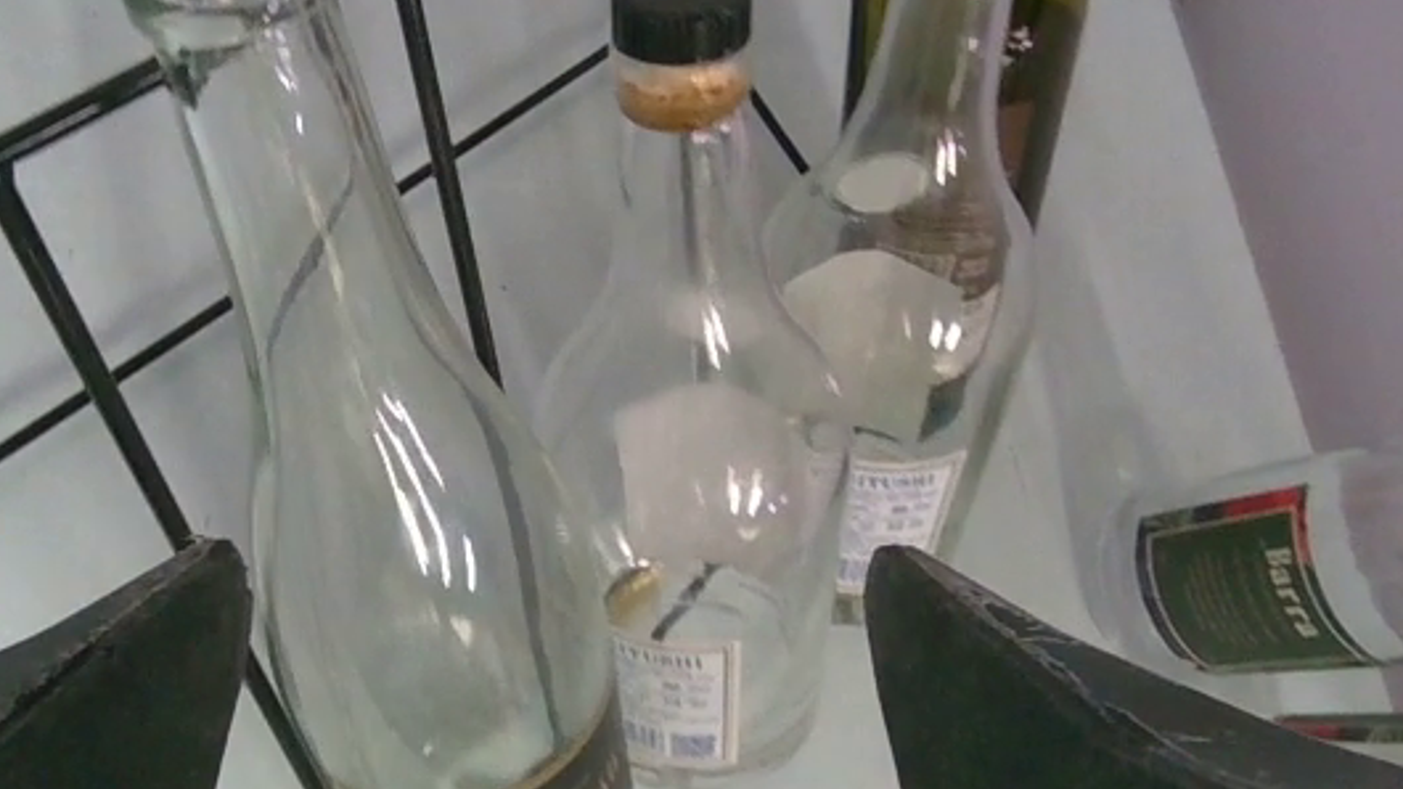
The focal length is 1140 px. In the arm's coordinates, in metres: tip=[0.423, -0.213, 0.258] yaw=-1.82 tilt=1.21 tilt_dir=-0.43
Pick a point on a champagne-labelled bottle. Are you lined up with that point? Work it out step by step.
Champagne-labelled bottle: at (435, 628)
Where the gripper would land if lowered straight down: (341, 642)
Offset right in the picture ~ 0.019 m
Offset up in the picture ~ 0.003 m
Picture right, in the arm's axes = (cos(yaw), sin(yaw)) = (cos(-1.82), sin(-1.82)) = (-0.247, -0.969)
Picture up, in the arm's axes = (-sin(yaw), cos(yaw)) = (0.969, -0.247)
Move = offset right * picture right + offset up * picture up = 0.019 * (-0.247, -0.969) + 0.003 * (0.969, -0.247) = (-0.002, -0.019) m
Target = tip + move = (0.423, -0.213) + (-0.002, -0.019) = (0.421, -0.232) m
Distance to move = sqrt((-0.002)**2 + (-0.019)**2) = 0.019 m
Lined up (within 0.02 m)? 0.019 < 0.02, so yes
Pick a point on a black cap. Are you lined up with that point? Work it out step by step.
Black cap: at (676, 3)
Where the gripper would land if lowered straight down: (341, 642)
Offset right in the picture ~ 0.040 m
Offset up in the picture ~ 0.118 m
Picture right, in the arm's axes = (cos(yaw), sin(yaw)) = (cos(-1.82), sin(-1.82)) = (-0.247, -0.969)
Picture up, in the arm's axes = (-sin(yaw), cos(yaw)) = (0.969, -0.247)
Move = offset right * picture right + offset up * picture up = 0.040 * (-0.247, -0.969) + 0.118 * (0.969, -0.247) = (0.104, -0.068) m
Target = tip + move = (0.423, -0.213) + (0.104, -0.068) = (0.527, -0.281) m
Distance to move = sqrt(0.104**2 + (-0.068)**2) = 0.124 m
Lined up (within 0.02 m)? 0.124 >= 0.02, so no
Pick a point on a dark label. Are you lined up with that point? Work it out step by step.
Dark label: at (1221, 554)
Where the gripper would land if lowered straight down: (341, 642)
Offset right in the picture ~ 0.400 m
Offset up in the picture ~ 0.062 m
Picture right, in the arm's axes = (cos(yaw), sin(yaw)) = (cos(-1.82), sin(-1.82)) = (-0.247, -0.969)
Picture up, in the arm's axes = (-sin(yaw), cos(yaw)) = (0.969, -0.247)
Move = offset right * picture right + offset up * picture up = 0.400 * (-0.247, -0.969) + 0.062 * (0.969, -0.247) = (-0.039, -0.403) m
Target = tip + move = (0.423, -0.213) + (-0.039, -0.403) = (0.384, -0.616) m
Distance to move = sqrt((-0.039)**2 + (-0.403)**2) = 0.405 m
Lined up (within 0.02 m)? 0.405 >= 0.02, so no
